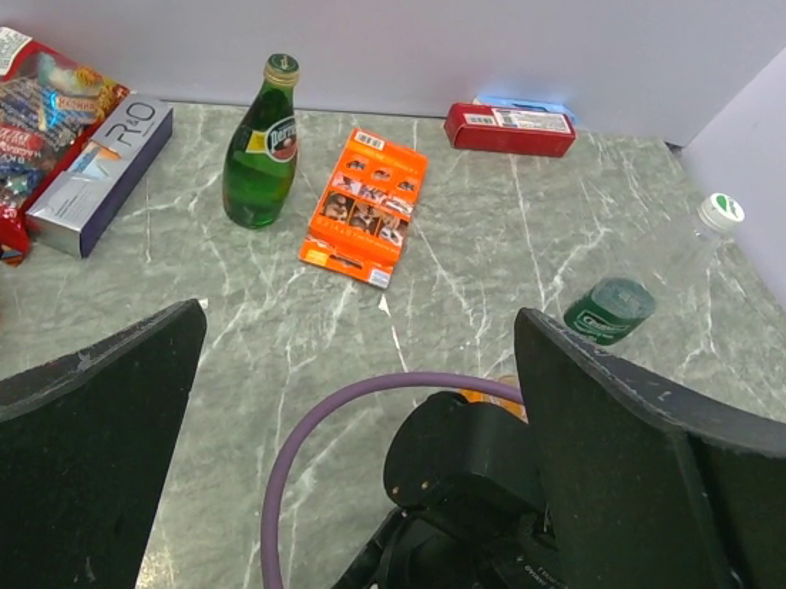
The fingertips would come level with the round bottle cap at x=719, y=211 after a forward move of 24 cm.
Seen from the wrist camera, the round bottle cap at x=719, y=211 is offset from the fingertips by 28 cm to the right.
